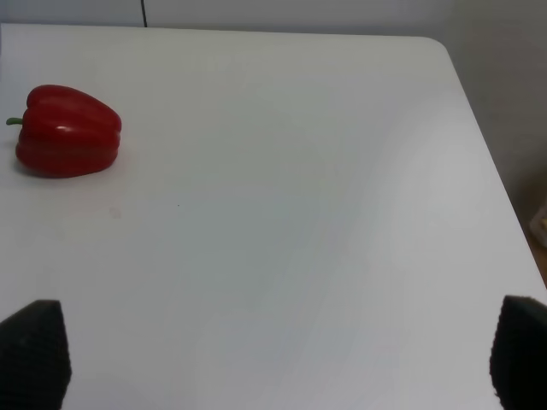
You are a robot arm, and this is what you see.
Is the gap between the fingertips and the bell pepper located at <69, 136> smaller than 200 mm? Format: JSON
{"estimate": false}
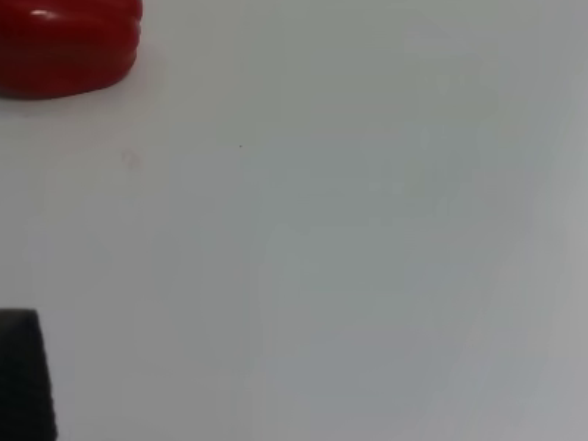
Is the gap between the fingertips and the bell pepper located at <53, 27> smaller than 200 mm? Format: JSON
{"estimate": false}
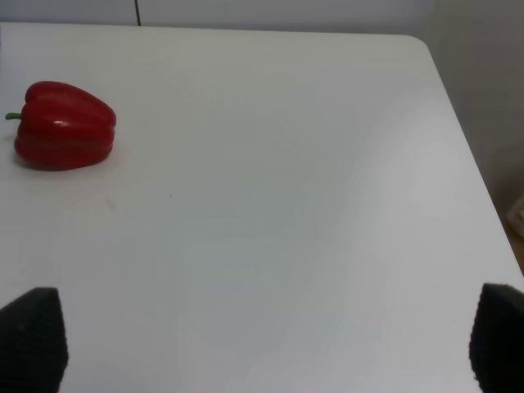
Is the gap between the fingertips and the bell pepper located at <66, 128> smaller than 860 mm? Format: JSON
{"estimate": true}
